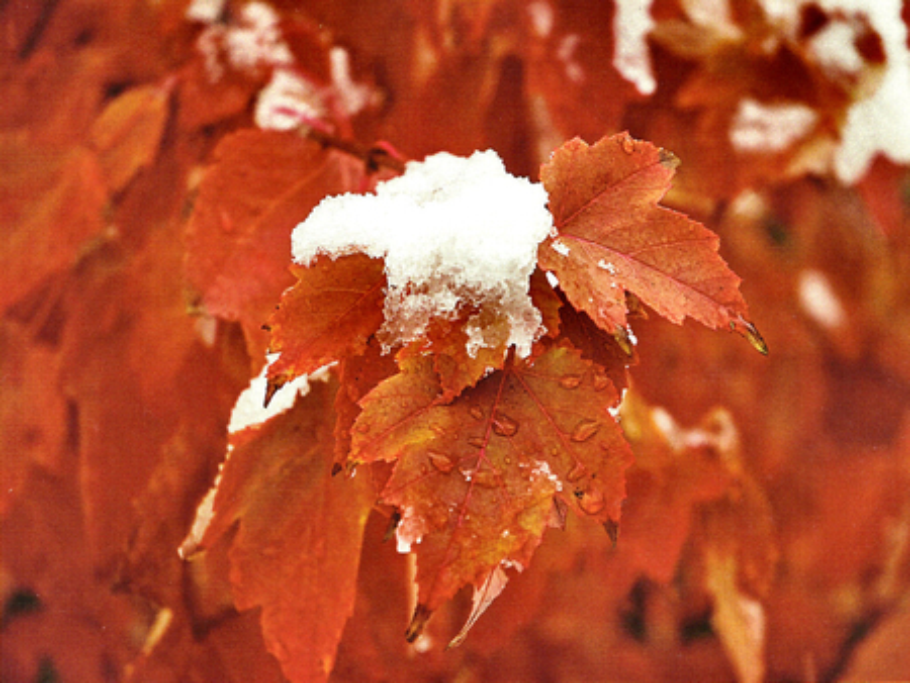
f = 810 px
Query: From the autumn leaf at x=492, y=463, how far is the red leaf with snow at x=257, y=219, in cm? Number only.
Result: 9.8
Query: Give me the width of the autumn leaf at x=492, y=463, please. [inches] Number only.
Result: 1.9
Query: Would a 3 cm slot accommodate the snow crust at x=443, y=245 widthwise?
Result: No.
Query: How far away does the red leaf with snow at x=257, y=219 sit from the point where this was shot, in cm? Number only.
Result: 21.4
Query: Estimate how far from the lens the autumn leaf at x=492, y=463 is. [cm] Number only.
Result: 16.0
